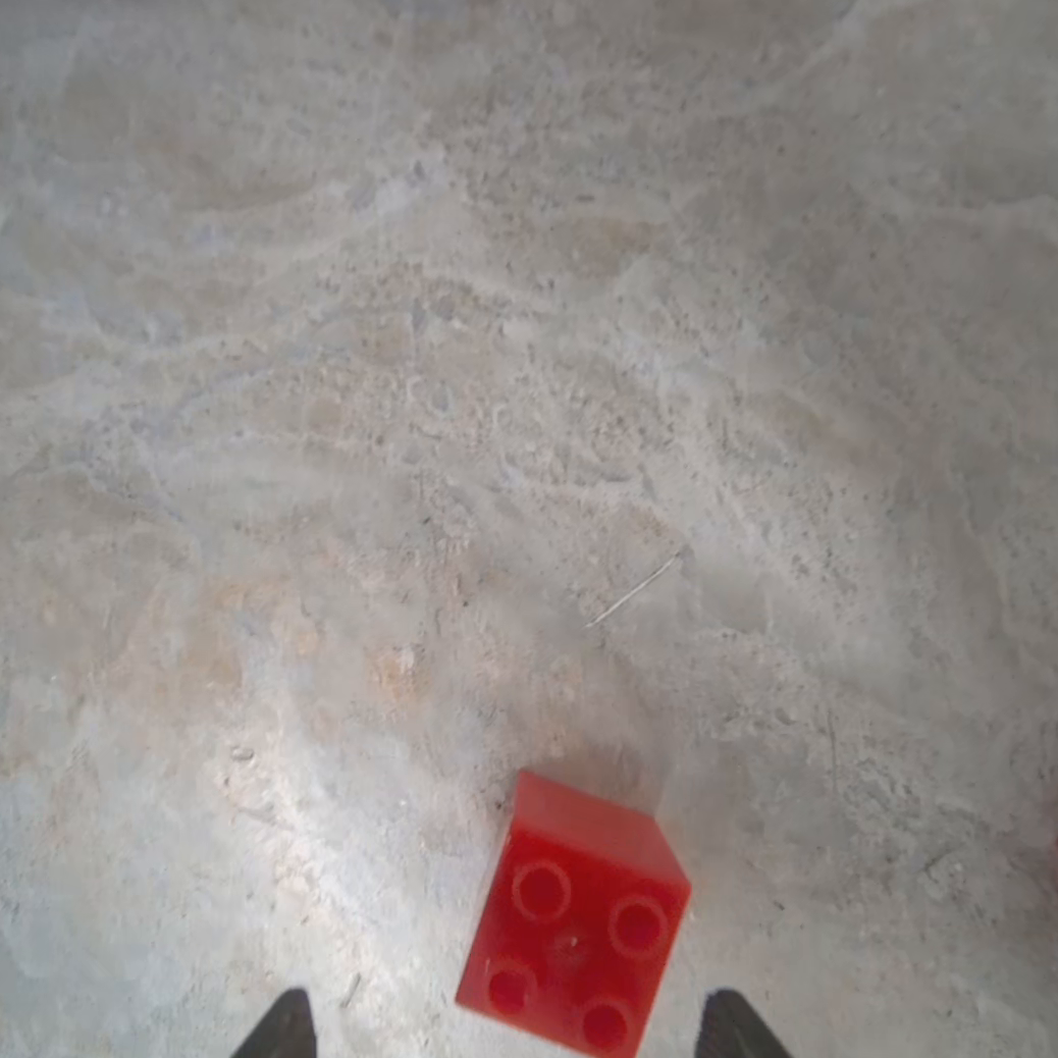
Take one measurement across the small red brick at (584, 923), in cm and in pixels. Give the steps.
Real span ≈ 3.2 cm
Edges: (489, 892), (671, 952)
Span in the image = √((671 - 489)² + (952 - 892)²) = 192 px
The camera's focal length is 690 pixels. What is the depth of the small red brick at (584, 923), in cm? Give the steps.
Depth = focal length · real span / span in the image = 690 · 3.2 / 192 = 11.5 cm
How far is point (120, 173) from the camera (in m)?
0.153
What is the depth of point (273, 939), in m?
0.157
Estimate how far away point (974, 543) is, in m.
0.146
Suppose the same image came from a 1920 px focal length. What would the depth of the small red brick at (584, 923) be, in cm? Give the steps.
Depth = focal length · real span / span in the image = 1920 · 3.2 / 192 = 32.0 cm
